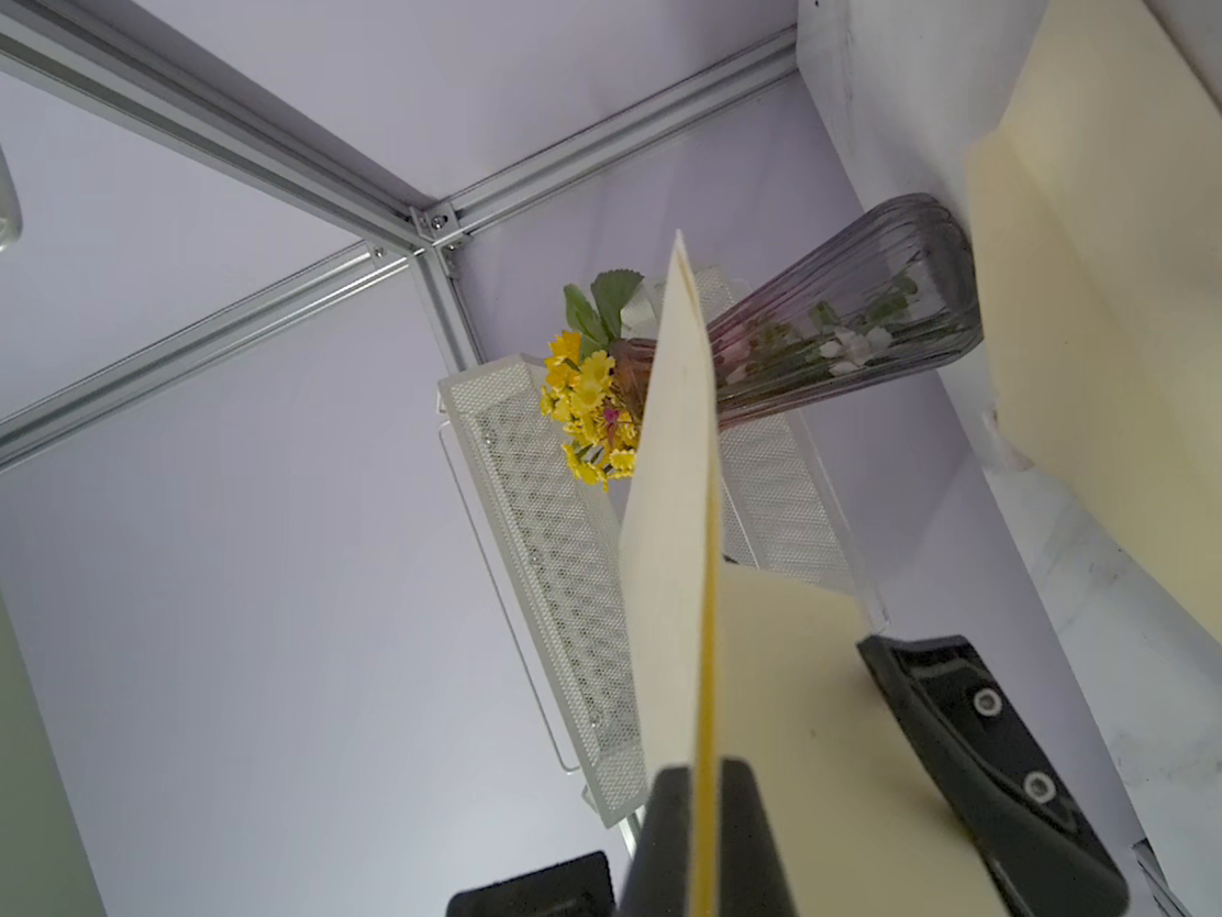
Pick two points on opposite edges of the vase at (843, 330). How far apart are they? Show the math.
True size ~ 8.4 cm
Edge pixels: (819, 247), (860, 388)
Size in the image = sqrt((860 - 819)**2 + (388 - 247)**2) = 147 px
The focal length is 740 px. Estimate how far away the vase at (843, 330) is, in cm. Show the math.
Distance = focal length * true size / size in the image = 740 * 8.4 / 147 = 42.3 cm
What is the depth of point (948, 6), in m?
0.329
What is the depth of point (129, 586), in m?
0.743
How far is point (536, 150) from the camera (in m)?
0.692
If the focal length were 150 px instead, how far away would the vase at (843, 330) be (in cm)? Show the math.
Distance = focal length * true size / size in the image = 150 * 8.4 / 147 = 8.6 cm
